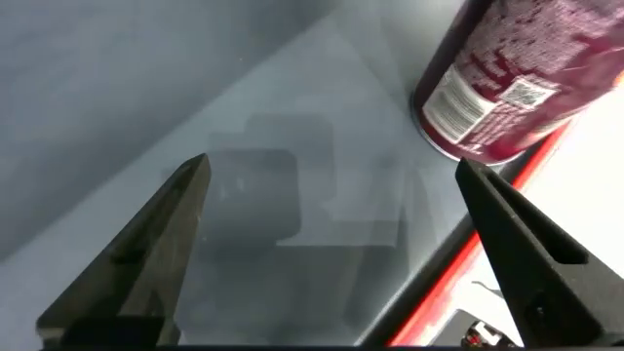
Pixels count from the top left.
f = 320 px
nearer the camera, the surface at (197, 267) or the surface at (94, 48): the surface at (197, 267)
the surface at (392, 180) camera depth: 15.8 centimeters
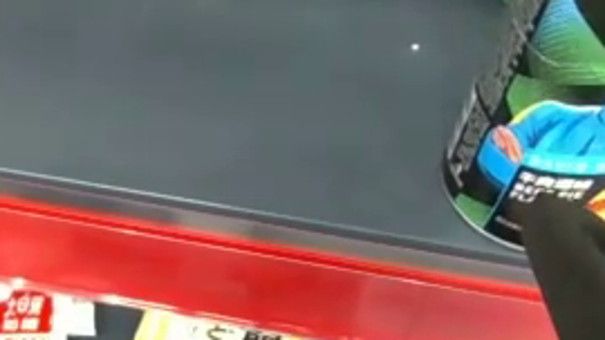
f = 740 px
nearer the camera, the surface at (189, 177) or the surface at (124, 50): the surface at (189, 177)
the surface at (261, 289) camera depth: 27.4 centimeters
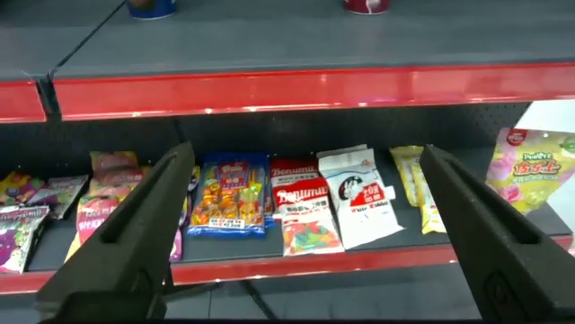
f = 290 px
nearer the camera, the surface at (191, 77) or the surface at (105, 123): the surface at (191, 77)
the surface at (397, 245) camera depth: 62.4 centimeters
